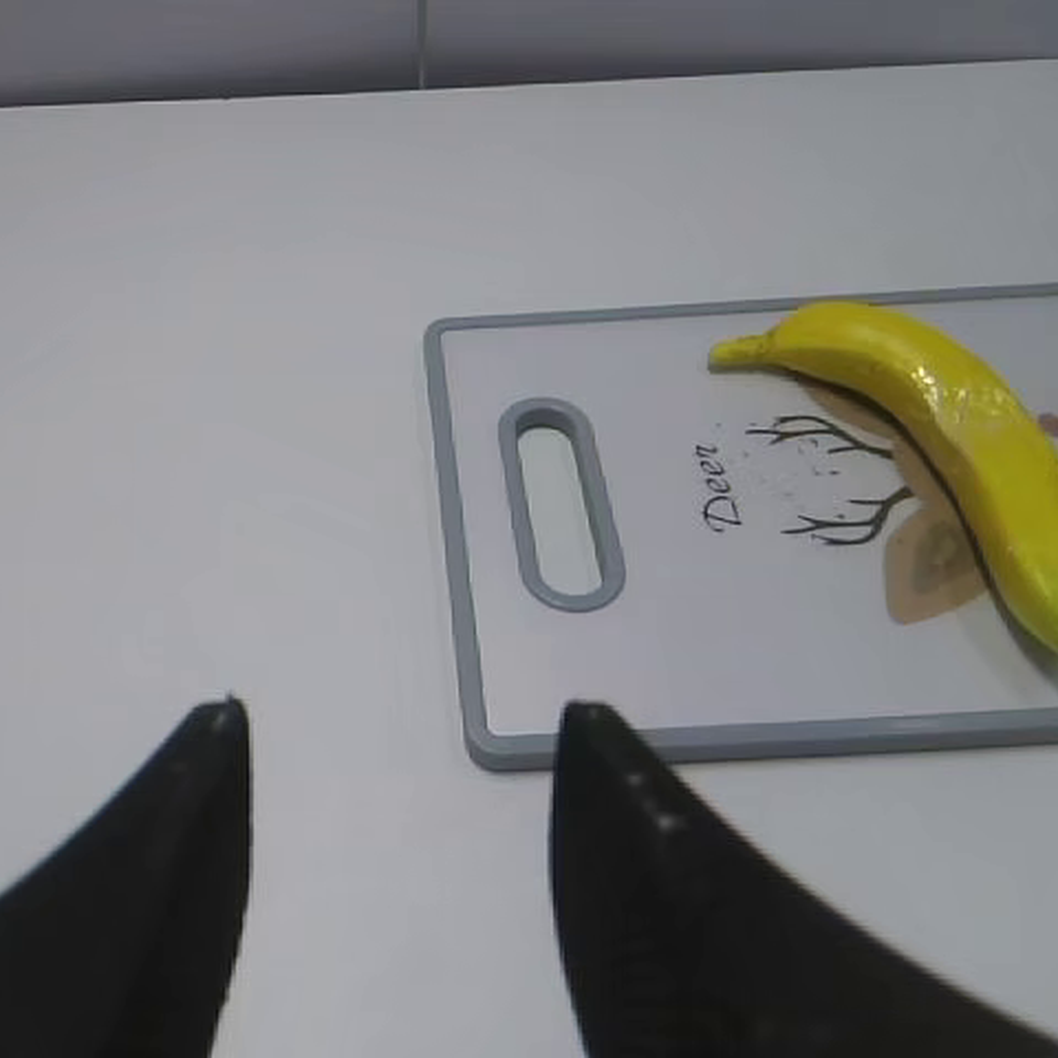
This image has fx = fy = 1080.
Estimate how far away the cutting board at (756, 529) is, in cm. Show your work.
Actual size ≈ 19.9 cm
Endpoints: (446, 548), (958, 518)
Size in pixels = √((958 − 446)² + (548 − 518)²) = 513 px
Depth = focal length × actual size ÷ size in pixels = 1080 × 19.9 ÷ 513 = 41.9 cm
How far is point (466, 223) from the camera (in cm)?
57.8
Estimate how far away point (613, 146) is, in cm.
61.6
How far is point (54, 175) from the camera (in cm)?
63.3
